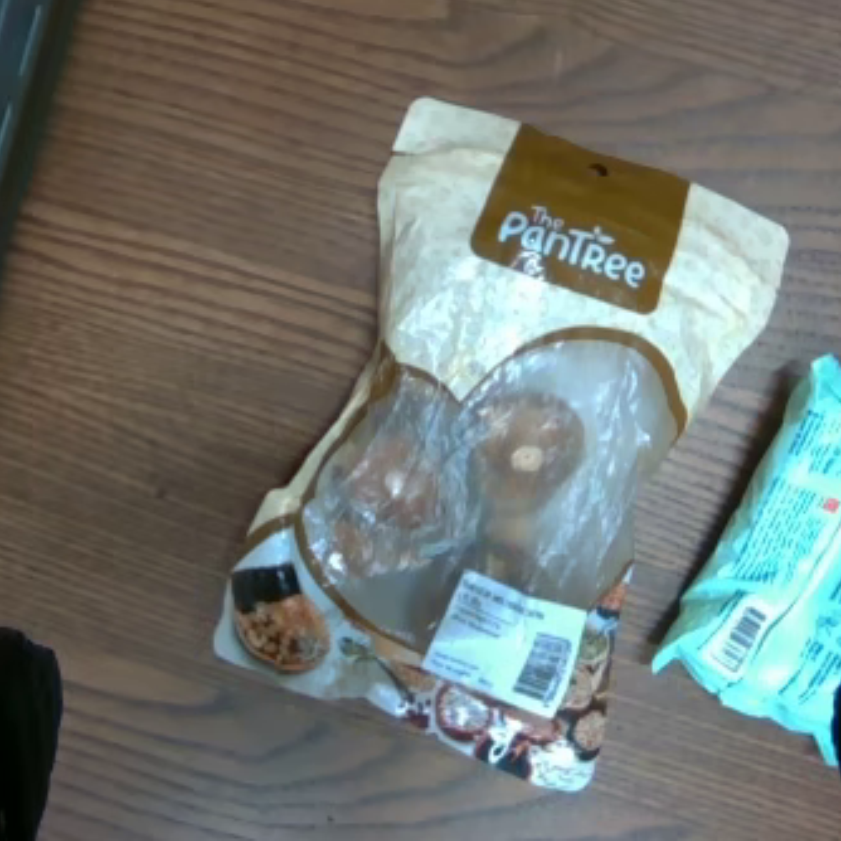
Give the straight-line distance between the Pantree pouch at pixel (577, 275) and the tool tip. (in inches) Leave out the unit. 8.2
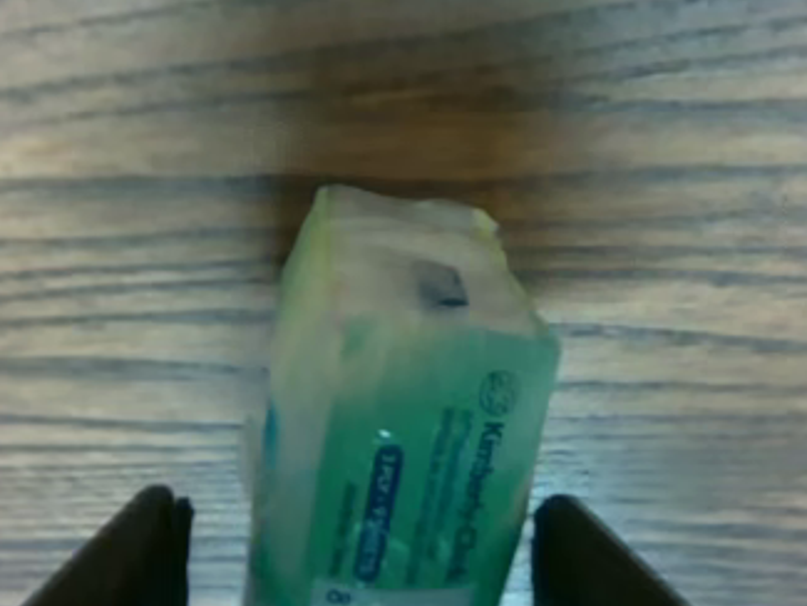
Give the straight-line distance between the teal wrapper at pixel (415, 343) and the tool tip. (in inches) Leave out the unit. 1.2
